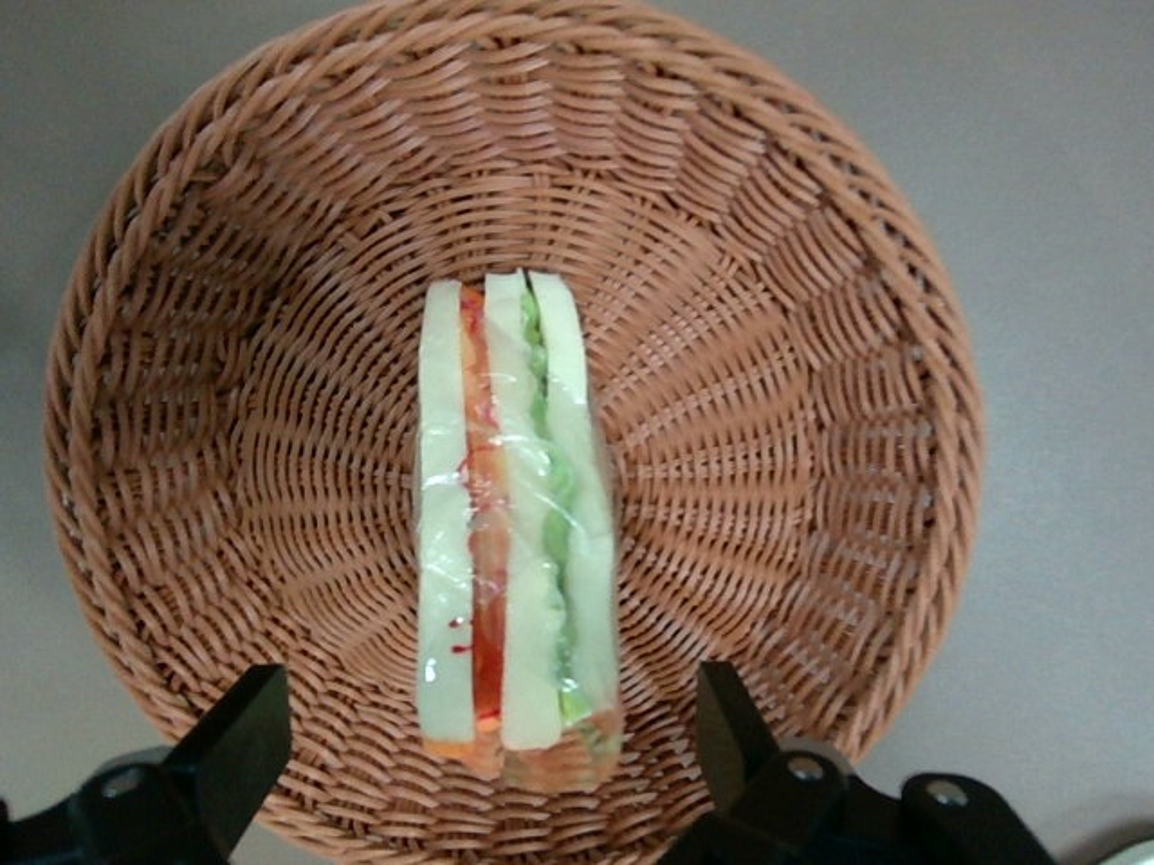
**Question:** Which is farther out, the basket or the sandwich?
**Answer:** basket

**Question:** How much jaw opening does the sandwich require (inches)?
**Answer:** 1.9

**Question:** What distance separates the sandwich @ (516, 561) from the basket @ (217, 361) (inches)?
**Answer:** 6.1

